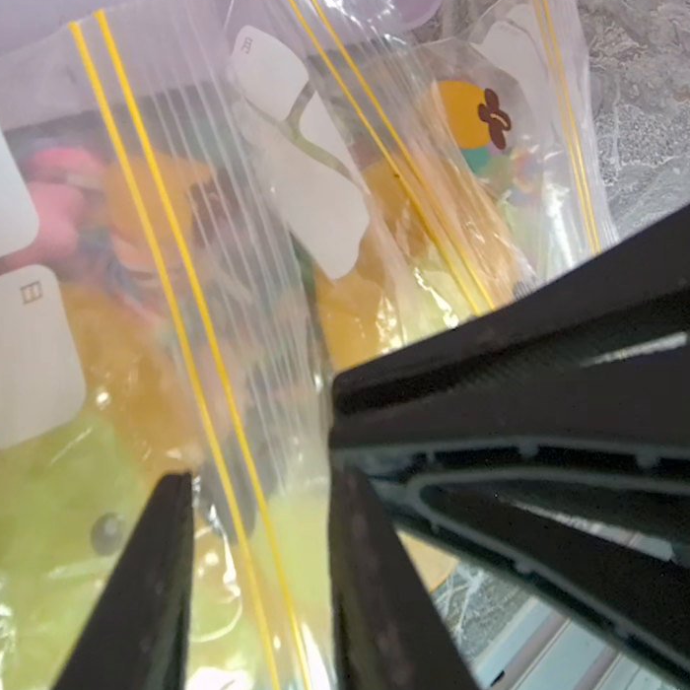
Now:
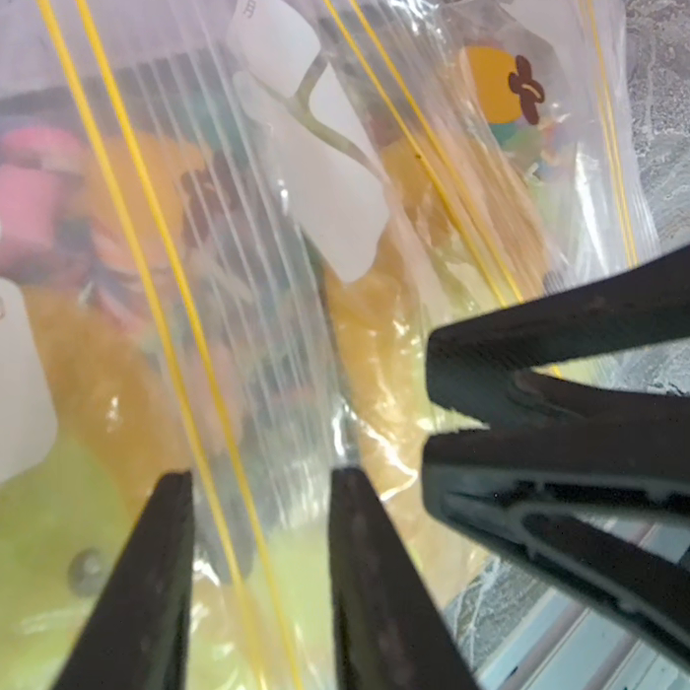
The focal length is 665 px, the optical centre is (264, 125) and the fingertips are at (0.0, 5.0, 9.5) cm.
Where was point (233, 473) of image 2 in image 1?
[238, 447]
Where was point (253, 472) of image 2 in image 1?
[255, 449]
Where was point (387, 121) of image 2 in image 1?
[369, 145]
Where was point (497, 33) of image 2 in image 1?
[469, 70]
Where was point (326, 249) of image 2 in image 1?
[314, 249]
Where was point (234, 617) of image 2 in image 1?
[238, 568]
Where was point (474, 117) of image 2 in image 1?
[446, 143]
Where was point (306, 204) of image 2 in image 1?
[296, 211]
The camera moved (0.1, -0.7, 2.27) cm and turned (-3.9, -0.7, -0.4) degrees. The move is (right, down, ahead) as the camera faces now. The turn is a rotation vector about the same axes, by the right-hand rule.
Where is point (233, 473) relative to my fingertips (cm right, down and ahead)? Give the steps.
In image 1: (238, 447)
Lens distortion: small
With the camera's turn undone = (238, 447) rotated by (3.9, 0.7, 0.4) degrees = (245, 393)
Shift in y = 393 − 473 = -80 px
Pixels from centre = 393 − 125 = 268 px
Depth = (focal length × move down − pixels from centre × move ahead) ÷ shift = (665 × (-0.7) − 268 × 2.27) ÷ (-80) = (-465.5 − 608.36) ÷ (-80) = -1073.86 ÷ (-80) = 13.4 cm
Right of the camera ≈ -0.6 cm
Down from the camera ≈ 6.6 cm
From the fingertips = (right, down, depth) − fingertips = (-0.6, 6.6, 13.4) − (0.0, 5.0, 9.5) = (-0.6, 1.6, 3.9) cm
Would the fingertips close on that exact spot? no
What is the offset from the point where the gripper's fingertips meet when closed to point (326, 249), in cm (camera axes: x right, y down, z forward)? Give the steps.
In image 1: (314, 249)
Lens distortion: small
With the camera's turn undone = (314, 249) rotated by (3.9, 0.7, 0.4) degrees = (321, 203)
Shift in y = 203 − 249 = -46 px
Pixels from centre = 203 − 125 = 78 px
Depth = (focal length × move down − pixels from centre × move ahead) ÷ shift = (665 × (-0.7) − 78 × 2.27) ÷ (-46) = (-465.5 − 177.06) ÷ (-46) = -642.56 ÷ (-46) = 14.0 cm
Right of the camera = (x − centre x) × depth ÷ focal length = (326 − 264) × 14.0 ÷ 665 = 1.3 cm
Down from the camera = (y − centre y) × depth ÷ focal length = (249 − 125) × 14.0 ÷ 665 = 2.6 cm
From the fingertips = (right, down, depth) − fingertips = (1.3, 2.6, 14.0) − (0.0, 5.0, 9.5) = (1.3, -2.4, 4.5) cm
Would the fingertips close on that exact spot? no
